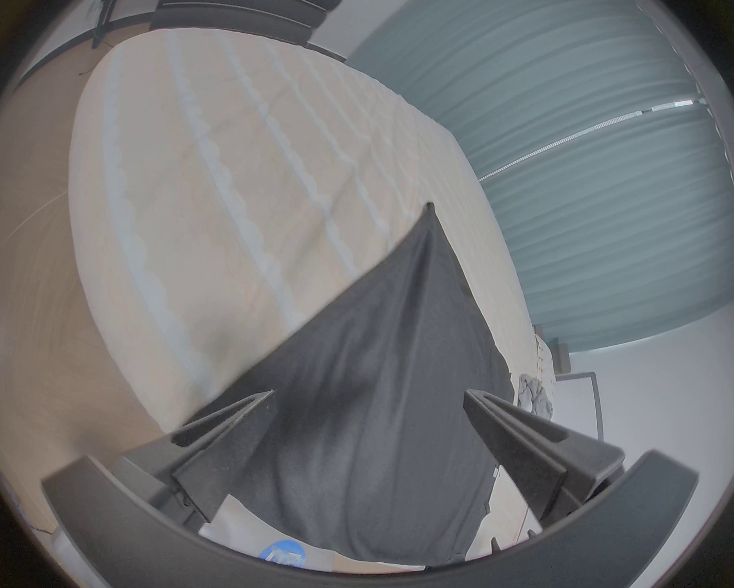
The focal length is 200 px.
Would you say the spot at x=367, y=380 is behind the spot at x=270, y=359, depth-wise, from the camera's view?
yes
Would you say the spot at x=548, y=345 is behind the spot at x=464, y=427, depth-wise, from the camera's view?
yes
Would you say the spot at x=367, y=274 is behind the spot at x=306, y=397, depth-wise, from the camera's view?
yes
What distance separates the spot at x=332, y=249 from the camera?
18.4 cm
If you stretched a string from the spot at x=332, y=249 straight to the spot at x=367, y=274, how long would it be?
4.3 cm
